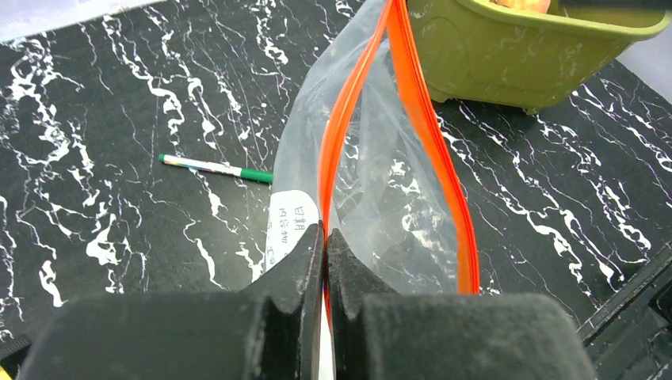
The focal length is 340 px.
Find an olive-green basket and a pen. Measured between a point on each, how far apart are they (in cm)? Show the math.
Olive-green basket: pixel (509, 57), depth ≈ 39.8 cm
Pen: pixel (253, 174), depth ≈ 40.3 cm
Gap in the image plane ≈ 33.1 cm
Depth gap = 40.3 − 39.8 = 0.5 cm
Total distance = √(gap in the image plane² + depth gap²) = √(33.1² + 0.5²) = 33.1 cm
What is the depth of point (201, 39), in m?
0.50
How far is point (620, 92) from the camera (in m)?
0.56
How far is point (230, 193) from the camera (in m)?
0.40
